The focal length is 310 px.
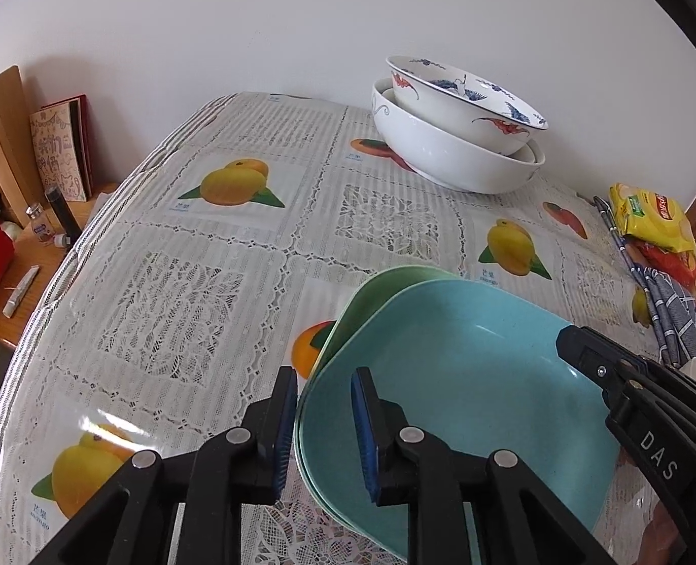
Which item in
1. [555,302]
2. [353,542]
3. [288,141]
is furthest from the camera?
[288,141]

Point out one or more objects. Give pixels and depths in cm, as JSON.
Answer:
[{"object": "table", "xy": [205, 300], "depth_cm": 17.2}, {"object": "square green plate", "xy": [378, 290], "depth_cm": 16.1}, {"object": "square light-blue plastic plate", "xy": [455, 390], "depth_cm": 14.2}]

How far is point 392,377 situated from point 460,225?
17.0 cm

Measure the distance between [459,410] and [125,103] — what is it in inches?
24.07

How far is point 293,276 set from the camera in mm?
194

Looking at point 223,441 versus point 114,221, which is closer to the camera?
point 223,441

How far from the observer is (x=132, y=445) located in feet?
0.370

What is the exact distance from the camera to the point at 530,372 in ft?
0.483

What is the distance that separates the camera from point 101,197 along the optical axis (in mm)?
378

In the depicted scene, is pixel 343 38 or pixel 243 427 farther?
pixel 343 38

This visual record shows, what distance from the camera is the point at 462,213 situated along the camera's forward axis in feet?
0.882

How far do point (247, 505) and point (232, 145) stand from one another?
30.0cm

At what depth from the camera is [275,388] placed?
3.84 inches

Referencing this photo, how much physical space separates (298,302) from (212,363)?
61 mm

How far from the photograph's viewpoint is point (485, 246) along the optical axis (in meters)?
0.246

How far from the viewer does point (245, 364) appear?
0.507 ft

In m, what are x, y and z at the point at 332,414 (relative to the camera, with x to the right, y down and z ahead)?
(-0.006, 0.055, 0.122)

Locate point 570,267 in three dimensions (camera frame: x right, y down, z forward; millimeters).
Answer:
(233, -18, 266)
